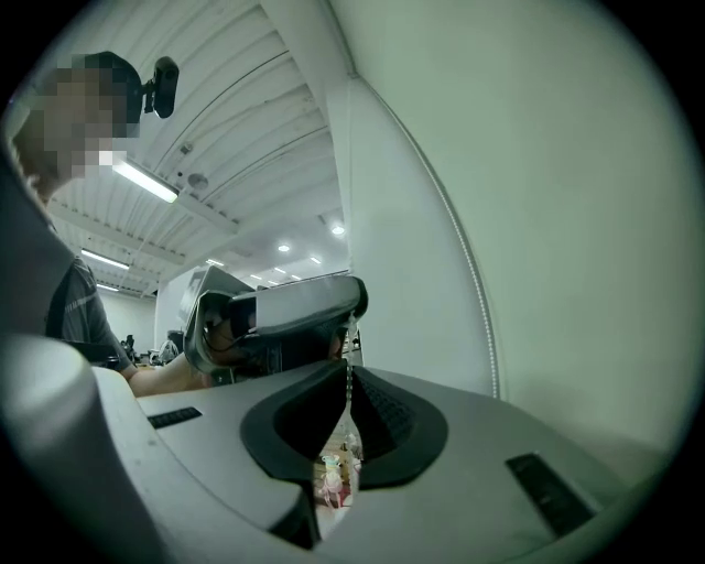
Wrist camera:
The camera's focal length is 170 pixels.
<question>which is deeper the spot at pixel x=474, y=325 or the spot at pixel x=422, y=252</question>
<answer>spot at pixel x=422, y=252</answer>
<question>Need depth of the spot at pixel x=213, y=360 from the camera. Use meters.</question>
<answer>0.11</answer>
<question>Tell me the distance from the viewpoint to the spot at pixel x=400, y=201. Use meters.</question>
<answer>0.32</answer>
<question>Which is the closer of the two, the spot at pixel x=223, y=242 or the spot at pixel x=377, y=239?</question>
<answer>spot at pixel x=377, y=239</answer>
<question>Please estimate how far the spot at pixel x=223, y=242 lies from the spot at pixel x=400, y=201. Use meters.</question>
<answer>2.71</answer>
